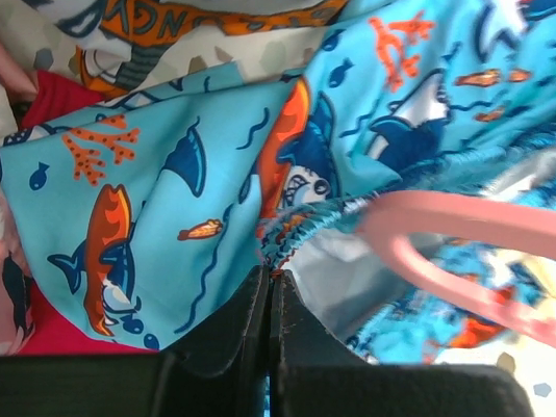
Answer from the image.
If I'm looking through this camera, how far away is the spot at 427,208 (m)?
0.122 m

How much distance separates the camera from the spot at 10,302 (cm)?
20.7 cm

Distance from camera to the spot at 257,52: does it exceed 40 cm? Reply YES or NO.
NO

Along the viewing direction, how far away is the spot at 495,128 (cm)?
22.7 cm

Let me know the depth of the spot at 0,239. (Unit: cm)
19.9 cm

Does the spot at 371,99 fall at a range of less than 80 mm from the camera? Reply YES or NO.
NO

